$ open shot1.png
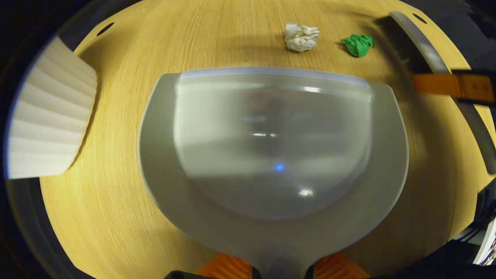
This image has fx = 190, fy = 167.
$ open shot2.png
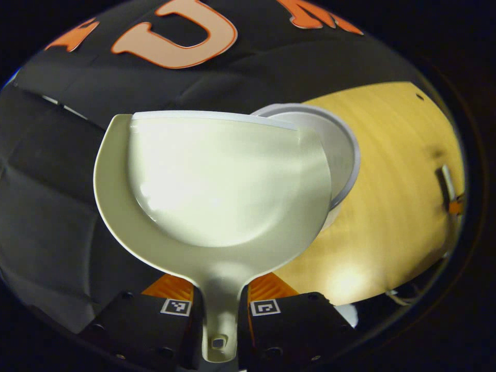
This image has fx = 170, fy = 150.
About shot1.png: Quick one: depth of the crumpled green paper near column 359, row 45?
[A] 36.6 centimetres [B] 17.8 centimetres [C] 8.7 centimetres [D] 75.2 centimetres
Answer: [B] 17.8 centimetres
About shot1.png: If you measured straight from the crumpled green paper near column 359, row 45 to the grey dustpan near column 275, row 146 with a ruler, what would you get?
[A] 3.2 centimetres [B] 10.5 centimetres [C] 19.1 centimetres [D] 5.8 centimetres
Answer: [C] 19.1 centimetres
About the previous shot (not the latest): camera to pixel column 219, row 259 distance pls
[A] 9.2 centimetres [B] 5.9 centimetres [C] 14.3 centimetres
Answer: [A] 9.2 centimetres
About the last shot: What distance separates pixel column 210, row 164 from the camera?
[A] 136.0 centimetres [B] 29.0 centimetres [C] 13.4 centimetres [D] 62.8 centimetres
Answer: [C] 13.4 centimetres
